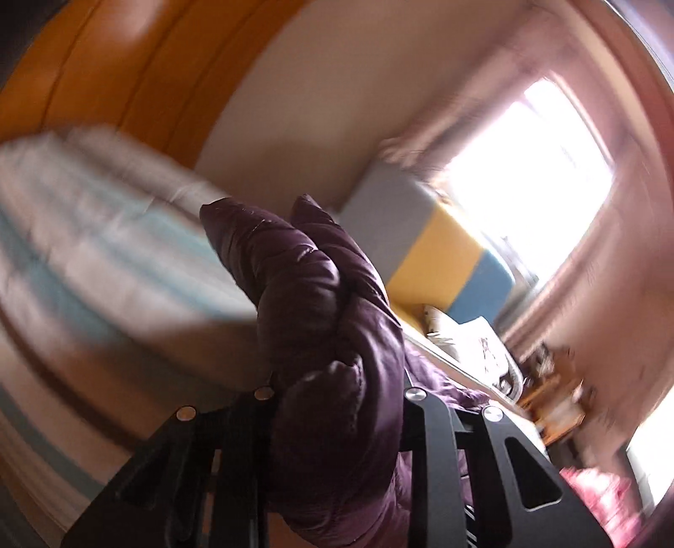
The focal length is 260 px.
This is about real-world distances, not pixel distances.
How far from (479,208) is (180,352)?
1698 millimetres

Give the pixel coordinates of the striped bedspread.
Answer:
(84,261)

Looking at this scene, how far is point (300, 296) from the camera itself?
0.325 ft

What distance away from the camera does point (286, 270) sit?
4.22 inches

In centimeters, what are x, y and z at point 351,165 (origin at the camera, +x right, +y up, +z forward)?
(9.0, 64.7, 133.5)

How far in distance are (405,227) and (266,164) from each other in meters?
0.872

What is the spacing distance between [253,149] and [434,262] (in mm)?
1195

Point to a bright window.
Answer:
(530,168)

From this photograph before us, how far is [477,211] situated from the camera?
4.702ft

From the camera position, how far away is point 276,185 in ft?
4.621

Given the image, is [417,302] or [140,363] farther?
[417,302]

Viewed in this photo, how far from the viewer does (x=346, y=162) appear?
1.332 m

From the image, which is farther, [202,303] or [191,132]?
[191,132]

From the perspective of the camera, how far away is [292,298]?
100 millimetres

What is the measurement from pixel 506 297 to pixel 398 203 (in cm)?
87.5

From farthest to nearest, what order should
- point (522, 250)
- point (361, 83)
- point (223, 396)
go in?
point (522, 250) > point (361, 83) > point (223, 396)

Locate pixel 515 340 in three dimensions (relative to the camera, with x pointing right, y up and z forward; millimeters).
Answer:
(1237, -397, 1447)

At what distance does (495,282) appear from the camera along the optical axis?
49.80 inches

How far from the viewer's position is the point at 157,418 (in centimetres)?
12.8
